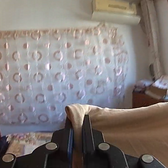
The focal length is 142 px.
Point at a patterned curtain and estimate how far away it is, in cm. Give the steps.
Pixel: (56, 78)
Endpoints: (57, 29), (62, 122)
Span in pixels = √((62 − 57)² + (122 − 29)²) = 93 px
Actual span ≈ 138.0 cm
Depth = focal length × actual span / span in pixels = 142 × 138.0 / 93 = 210.7 cm
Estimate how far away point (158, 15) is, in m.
1.88
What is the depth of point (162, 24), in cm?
184.6
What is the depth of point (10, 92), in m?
1.86
